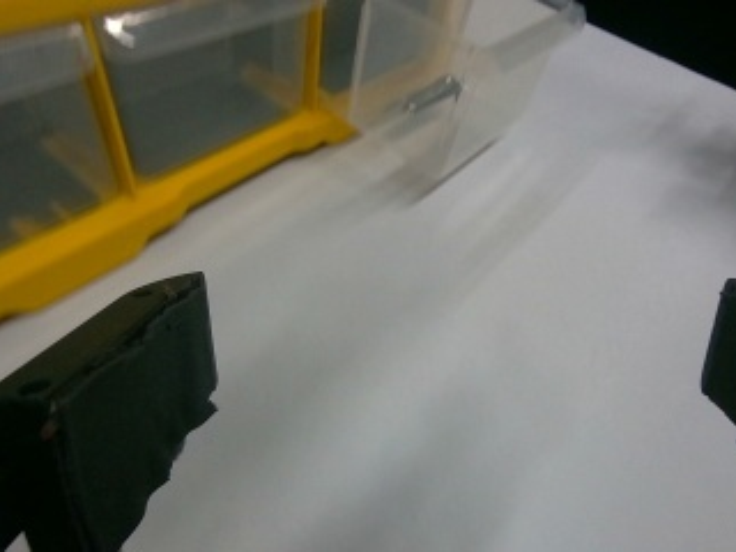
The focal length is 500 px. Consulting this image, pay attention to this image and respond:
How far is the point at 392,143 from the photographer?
0.294 m

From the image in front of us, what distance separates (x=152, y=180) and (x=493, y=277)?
0.181m

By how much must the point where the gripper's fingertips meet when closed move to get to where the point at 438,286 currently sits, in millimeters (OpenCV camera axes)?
(18, -2, 152)

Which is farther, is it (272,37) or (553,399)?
(272,37)

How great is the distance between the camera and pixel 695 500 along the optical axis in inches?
7.96

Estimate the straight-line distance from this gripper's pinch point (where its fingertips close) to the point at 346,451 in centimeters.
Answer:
11.2

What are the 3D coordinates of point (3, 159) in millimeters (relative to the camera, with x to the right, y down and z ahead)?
(-132, -42, 193)

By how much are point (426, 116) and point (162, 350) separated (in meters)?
0.223

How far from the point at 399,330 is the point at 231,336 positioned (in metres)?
0.077

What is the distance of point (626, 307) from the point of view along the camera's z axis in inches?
10.68

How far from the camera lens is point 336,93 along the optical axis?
31.1 centimetres

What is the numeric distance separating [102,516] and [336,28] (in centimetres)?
27.5

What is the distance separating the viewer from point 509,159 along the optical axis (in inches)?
13.82

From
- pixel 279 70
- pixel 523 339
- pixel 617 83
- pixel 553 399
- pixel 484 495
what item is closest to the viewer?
pixel 484 495

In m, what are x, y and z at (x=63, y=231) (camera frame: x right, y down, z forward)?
(-0.130, -0.019, 0.225)

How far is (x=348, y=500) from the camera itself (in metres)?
0.188

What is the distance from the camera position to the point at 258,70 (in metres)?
0.264

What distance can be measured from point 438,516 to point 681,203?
0.971 ft

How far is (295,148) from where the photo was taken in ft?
1.008

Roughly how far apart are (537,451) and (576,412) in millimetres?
31

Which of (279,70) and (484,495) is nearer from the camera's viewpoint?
(484,495)

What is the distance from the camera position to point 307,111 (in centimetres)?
31.1

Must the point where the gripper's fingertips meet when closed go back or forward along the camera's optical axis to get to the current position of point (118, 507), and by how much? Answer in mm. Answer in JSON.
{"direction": "back", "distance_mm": 45}

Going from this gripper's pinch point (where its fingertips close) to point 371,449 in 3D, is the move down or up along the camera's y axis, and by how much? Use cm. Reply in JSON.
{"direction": "down", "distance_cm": 6.3}

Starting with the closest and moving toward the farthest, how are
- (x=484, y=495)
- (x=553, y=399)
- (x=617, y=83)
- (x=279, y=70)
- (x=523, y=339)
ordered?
(x=484, y=495)
(x=553, y=399)
(x=523, y=339)
(x=279, y=70)
(x=617, y=83)

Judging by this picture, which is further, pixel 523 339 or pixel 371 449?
pixel 523 339

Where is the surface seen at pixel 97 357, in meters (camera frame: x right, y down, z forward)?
(-0.033, 0.010, 0.065)
